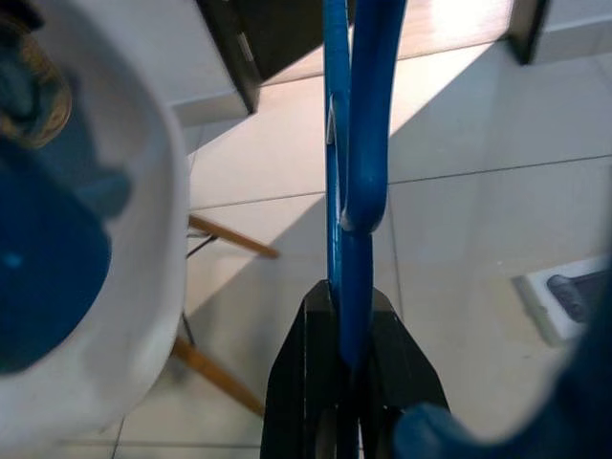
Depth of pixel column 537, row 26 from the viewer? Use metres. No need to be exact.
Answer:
1.00 m.
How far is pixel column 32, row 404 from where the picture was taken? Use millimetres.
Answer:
402 mm.
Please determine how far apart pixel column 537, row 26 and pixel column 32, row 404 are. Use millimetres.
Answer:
1267 mm.
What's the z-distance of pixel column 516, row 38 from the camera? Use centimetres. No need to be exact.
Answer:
105 cm.
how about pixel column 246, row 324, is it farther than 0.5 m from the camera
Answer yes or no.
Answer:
Yes.
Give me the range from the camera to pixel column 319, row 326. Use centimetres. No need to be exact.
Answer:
8 cm.
